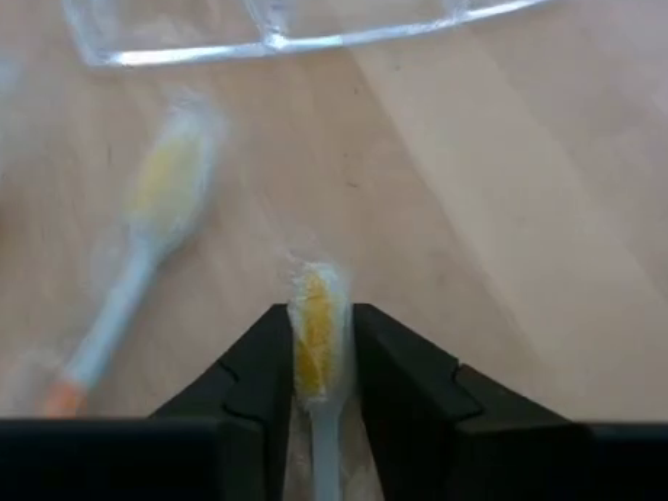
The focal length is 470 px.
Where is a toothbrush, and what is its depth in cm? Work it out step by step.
Location: (174, 174)
Opposite edges: (81, 408), (204, 107)
Size in pixels = √((204 - 81)² + (408 - 107)²) = 325 px
Real size ≈ 8.6 cm
Distance = focal length · real size / size in pixels = 470 · 8.6 / 325 = 12.4 cm
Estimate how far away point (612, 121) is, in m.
0.15
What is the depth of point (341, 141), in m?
0.14
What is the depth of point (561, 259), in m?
0.13
